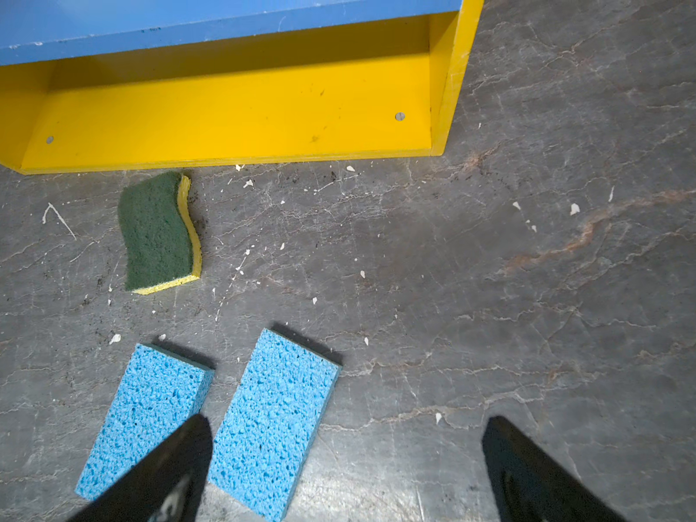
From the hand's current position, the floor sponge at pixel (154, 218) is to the left.
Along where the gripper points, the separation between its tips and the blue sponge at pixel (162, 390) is 4.7 inches.
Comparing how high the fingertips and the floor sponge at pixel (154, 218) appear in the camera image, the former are lower.
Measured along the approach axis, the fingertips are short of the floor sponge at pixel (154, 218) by 8.5 inches.
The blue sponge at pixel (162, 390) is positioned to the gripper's left.
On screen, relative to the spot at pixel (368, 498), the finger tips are higher.
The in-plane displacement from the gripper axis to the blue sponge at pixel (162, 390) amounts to 6.6 inches to the left and 4.8 inches down.
